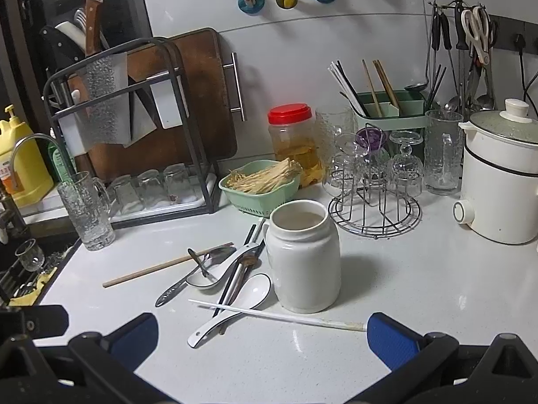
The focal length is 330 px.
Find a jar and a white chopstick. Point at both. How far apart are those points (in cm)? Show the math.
Jar: at (291, 128), depth: about 62.5 cm
White chopstick: at (205, 303), depth: about 44.0 cm
Difference across the image: about 33.5 cm
Depth difference = 62.5 - 44.0 = 18.5 cm
Straight-line distance = sqrt(difference across the image^2 + depth difference^2) = sqrt(33.5^2 + 18.5^2) = 38.3 cm
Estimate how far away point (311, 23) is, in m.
0.572
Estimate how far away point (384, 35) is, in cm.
56.9
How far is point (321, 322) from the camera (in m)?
0.378
